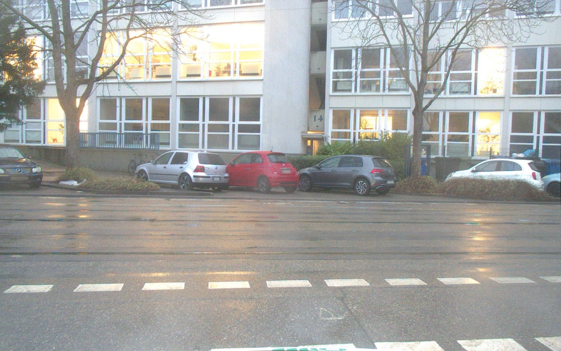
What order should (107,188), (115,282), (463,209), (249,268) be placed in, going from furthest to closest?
(107,188), (463,209), (249,268), (115,282)

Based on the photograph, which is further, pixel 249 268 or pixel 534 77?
pixel 534 77

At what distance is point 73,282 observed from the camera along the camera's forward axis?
18.0ft

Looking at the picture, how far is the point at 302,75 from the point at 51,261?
25.8 metres

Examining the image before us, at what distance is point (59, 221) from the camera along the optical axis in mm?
9447

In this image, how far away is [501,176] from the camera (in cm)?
1899

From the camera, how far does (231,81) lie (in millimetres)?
25545

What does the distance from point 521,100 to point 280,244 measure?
26307 mm

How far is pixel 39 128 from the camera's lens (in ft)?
98.4

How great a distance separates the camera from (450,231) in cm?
927

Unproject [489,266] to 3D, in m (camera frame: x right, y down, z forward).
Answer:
(2.79, 1.22, 6.45)

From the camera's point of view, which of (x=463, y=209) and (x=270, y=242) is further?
(x=463, y=209)

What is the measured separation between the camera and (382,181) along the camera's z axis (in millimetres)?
17143

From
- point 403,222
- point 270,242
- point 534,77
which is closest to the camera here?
point 270,242

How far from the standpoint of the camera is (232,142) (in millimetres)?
25758

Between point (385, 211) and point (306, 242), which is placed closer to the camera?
point (306, 242)

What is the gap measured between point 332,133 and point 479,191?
582 inches

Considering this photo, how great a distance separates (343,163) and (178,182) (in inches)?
243

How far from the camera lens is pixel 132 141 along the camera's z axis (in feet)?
84.3

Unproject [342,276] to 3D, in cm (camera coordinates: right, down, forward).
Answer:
(71, 122, 581)

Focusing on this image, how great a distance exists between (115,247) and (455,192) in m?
13.8

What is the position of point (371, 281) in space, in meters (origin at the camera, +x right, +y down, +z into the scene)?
(1.04, 1.25, 5.68)

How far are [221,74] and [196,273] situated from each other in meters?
22.0
